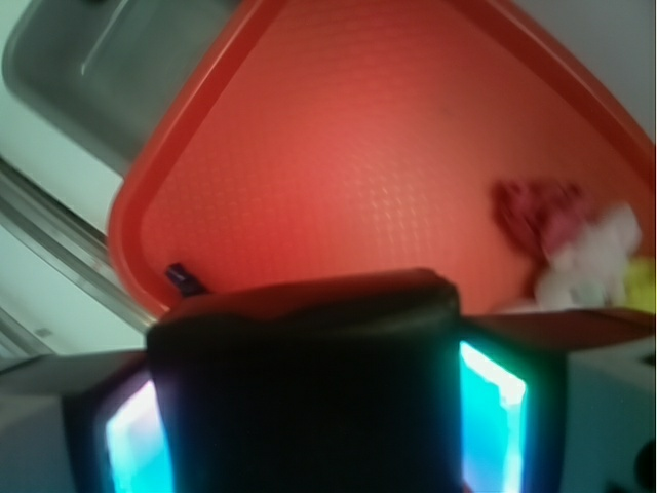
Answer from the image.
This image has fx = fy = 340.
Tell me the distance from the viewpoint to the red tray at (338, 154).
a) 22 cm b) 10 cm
a)
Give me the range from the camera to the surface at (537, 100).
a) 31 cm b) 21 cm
b)
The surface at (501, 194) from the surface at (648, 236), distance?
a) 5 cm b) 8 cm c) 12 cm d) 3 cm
c)
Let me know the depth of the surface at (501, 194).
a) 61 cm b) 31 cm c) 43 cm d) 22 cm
d)
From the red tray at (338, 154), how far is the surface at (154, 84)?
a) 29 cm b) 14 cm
b)
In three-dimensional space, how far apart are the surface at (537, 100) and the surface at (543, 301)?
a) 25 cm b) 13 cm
b)
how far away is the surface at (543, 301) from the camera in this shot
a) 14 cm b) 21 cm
b)
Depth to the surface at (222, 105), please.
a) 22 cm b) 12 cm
a)
